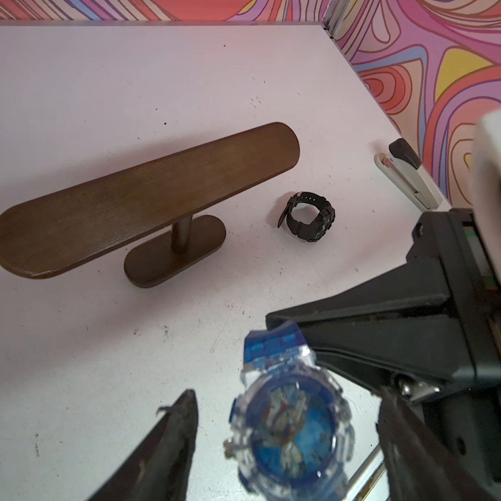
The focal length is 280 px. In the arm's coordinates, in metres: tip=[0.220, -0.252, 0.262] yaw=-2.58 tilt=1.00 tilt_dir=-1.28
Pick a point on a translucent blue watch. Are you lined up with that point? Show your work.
Translucent blue watch: at (289, 427)
Going straight down, the gripper lands at: (286, 404)
Error right in the picture ≈ 0.000 m
Error up in the picture ≈ -0.006 m
Picture right, in the arm's axes = (cos(yaw), sin(yaw)) = (cos(-2.58), sin(-2.58)) = (-0.846, -0.533)
Picture up, in the arm's axes = (-sin(yaw), cos(yaw)) = (0.533, -0.846)
Move = error right * picture right + error up * picture up = 0.000 * (-0.846, -0.533) + (-0.006) * (0.533, -0.846) = (-0.003, 0.005) m
New position = tip + move = (0.220, -0.252) + (-0.003, 0.005) = (0.217, -0.247) m
Length of the move = sqrt((-0.003)^2 + 0.005^2) = 0.006 m
Lined up (within 0.02 m)? 0.006 < 0.02, so yes
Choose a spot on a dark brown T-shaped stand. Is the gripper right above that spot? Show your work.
Dark brown T-shaped stand: at (143, 199)
Going straight down, the gripper lands at: (286, 404)
Error right in the picture ≈ -0.073 m
Error up in the picture ≈ 0.124 m
Picture right, in the arm's axes = (cos(yaw), sin(yaw)) = (cos(-2.58), sin(-2.58)) = (-0.846, -0.533)
Picture up, in the arm's axes = (-sin(yaw), cos(yaw)) = (0.533, -0.846)
Move = error right * picture right + error up * picture up = -0.073 * (-0.846, -0.533) + 0.124 * (0.533, -0.846) = (0.128, -0.066) m
New position = tip + move = (0.220, -0.252) + (0.128, -0.066) = (0.348, -0.318) m
Length of the move = sqrt(0.128^2 + (-0.066)^2) = 0.144 m
Lined up (within 0.02 m)? 0.144 >= 0.02, so no
